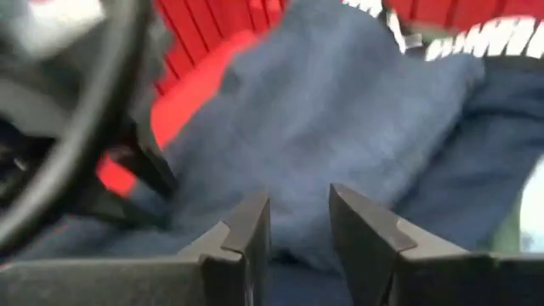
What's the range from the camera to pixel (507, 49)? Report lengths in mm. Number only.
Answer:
173
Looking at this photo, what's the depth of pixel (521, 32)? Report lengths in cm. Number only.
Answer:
17.2
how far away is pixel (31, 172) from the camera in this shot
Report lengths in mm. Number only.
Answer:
125
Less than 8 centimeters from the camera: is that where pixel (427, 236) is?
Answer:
Yes
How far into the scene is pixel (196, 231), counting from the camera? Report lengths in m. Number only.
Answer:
0.171
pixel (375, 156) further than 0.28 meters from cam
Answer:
No
